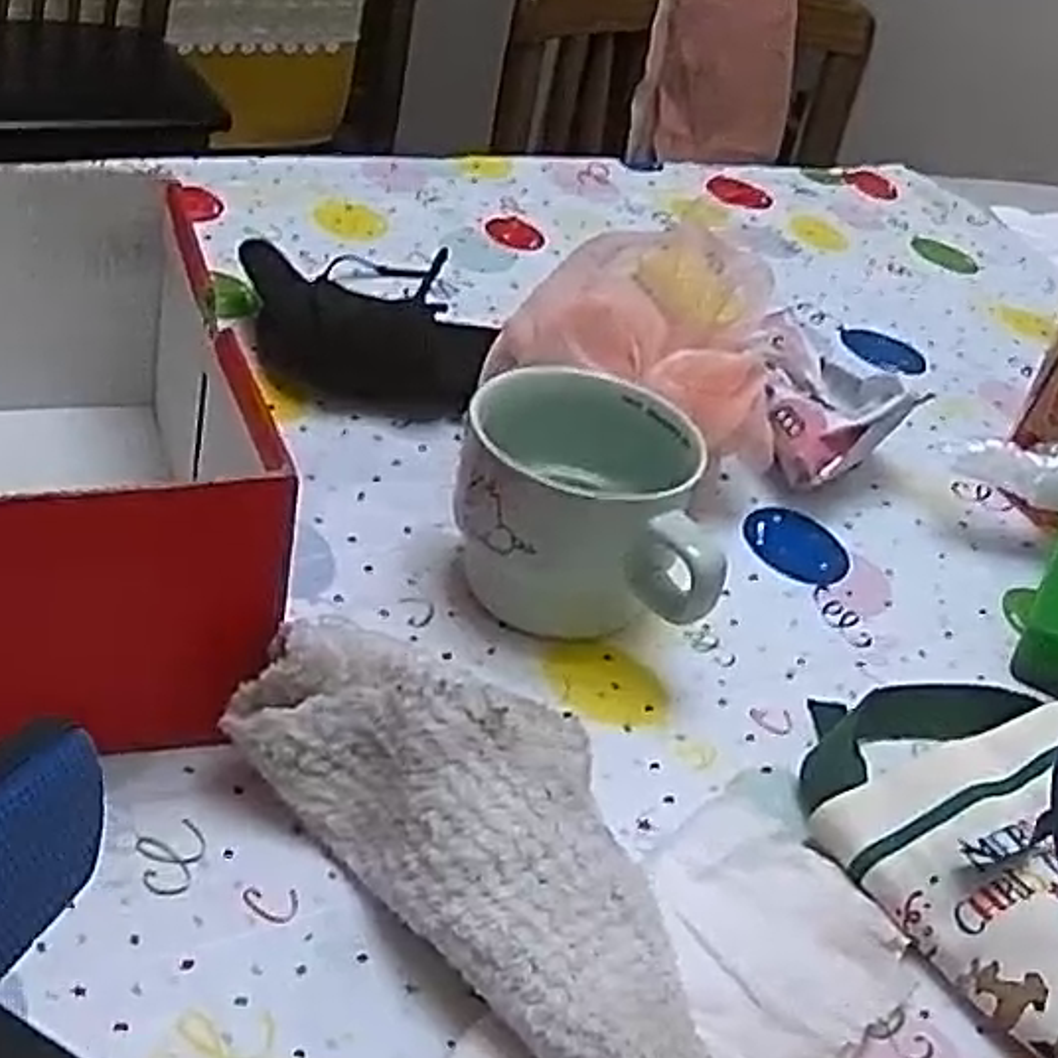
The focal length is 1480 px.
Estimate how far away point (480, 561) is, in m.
0.522
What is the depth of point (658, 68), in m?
1.439
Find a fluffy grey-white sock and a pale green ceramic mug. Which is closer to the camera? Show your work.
Fluffy grey-white sock: at (447, 784), depth ≈ 39.4 cm
Pale green ceramic mug: at (555, 543), depth ≈ 50.2 cm
Comparison: 39.4 < 50.2
Answer: fluffy grey-white sock
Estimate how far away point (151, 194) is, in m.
0.555
